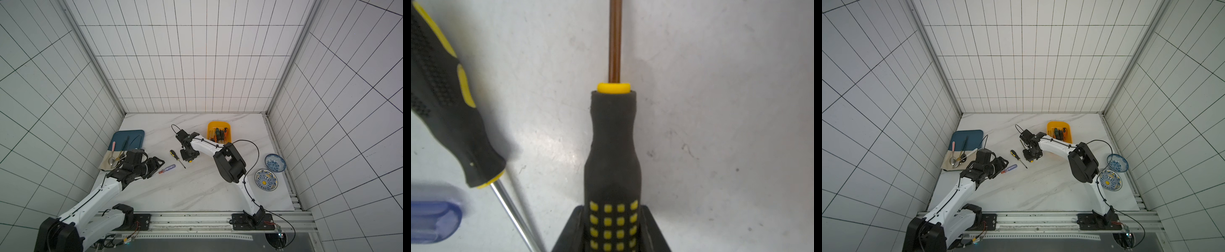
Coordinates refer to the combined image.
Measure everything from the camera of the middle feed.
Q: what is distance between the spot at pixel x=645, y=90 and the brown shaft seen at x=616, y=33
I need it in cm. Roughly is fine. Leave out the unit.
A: 3
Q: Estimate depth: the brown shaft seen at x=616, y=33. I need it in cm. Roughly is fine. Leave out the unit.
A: 7
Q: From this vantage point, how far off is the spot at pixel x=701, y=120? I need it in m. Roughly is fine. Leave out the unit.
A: 0.09
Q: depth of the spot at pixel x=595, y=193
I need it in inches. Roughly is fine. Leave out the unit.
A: 3
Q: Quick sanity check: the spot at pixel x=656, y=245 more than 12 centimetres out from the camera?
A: no
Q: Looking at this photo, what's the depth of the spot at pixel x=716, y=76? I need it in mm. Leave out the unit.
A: 79
